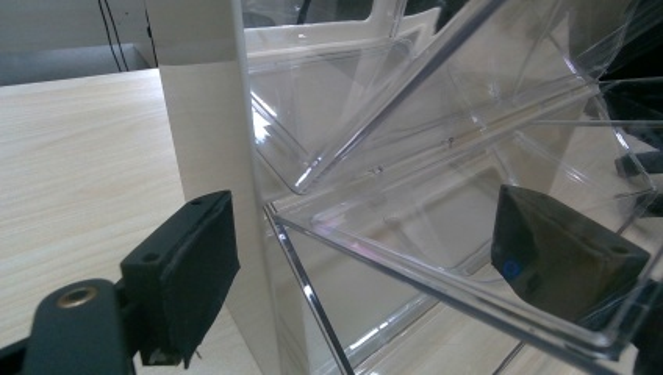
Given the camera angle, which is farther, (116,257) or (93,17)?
(93,17)

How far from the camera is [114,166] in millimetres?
273

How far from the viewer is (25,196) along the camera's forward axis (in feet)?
0.781

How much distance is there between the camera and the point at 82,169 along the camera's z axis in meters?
0.264

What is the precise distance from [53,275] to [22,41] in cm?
141.8

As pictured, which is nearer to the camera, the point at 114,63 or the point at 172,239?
the point at 172,239

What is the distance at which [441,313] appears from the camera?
0.223 m

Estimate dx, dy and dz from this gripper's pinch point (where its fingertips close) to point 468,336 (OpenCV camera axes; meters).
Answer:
(0.077, 0.087, 0.101)

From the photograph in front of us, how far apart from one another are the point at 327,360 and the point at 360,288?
5.2 centimetres

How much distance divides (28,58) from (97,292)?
5.326 feet

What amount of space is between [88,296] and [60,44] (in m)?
1.579

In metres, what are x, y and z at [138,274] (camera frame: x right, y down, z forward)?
(-0.036, 0.016, 0.063)

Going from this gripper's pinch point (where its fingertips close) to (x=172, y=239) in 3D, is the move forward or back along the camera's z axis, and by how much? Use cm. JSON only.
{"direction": "back", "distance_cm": 4.2}

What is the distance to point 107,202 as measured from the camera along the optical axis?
24.6 centimetres

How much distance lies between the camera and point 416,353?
0.661ft

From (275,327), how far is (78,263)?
0.153 metres

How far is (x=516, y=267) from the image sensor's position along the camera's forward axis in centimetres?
8.5

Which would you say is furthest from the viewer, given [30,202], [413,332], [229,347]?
[30,202]

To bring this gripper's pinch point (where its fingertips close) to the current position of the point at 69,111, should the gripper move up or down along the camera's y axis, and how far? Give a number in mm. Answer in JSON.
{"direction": "up", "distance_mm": 78}

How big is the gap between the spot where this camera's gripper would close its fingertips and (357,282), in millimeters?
129

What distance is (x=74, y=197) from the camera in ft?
0.800

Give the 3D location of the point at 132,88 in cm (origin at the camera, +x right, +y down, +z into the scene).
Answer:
(-21.1, -10.5, 35.6)

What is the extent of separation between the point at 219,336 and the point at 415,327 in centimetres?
11.8

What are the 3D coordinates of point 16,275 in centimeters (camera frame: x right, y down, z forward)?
(-18.5, 5.2, 19.8)

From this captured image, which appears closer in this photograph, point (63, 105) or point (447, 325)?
point (447, 325)

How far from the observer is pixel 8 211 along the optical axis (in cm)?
22.7

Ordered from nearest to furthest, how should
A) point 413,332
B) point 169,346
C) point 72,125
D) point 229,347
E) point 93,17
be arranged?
point 169,346
point 229,347
point 413,332
point 72,125
point 93,17
